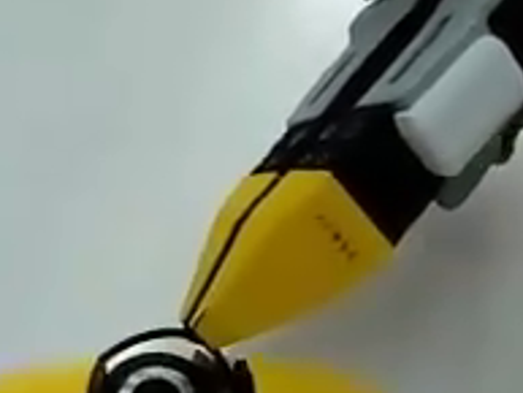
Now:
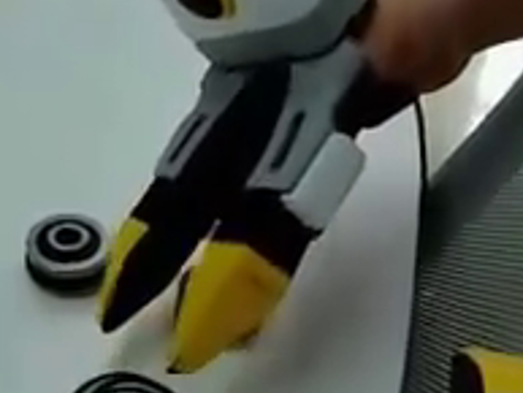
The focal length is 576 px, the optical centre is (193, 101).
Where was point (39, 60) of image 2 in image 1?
[67, 19]
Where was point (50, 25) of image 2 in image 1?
out of view
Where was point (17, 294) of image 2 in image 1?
out of view
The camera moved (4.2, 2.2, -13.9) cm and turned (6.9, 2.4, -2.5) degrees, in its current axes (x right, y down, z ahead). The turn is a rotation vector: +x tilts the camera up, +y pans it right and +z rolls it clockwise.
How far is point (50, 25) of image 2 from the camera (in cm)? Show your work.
Match in image 1: out of view, so can't triangulate
Estimated depth ≈ 54.2 cm
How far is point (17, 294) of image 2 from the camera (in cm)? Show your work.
Match in image 1: out of view, so can't triangulate
Estimated depth ≈ 25.9 cm
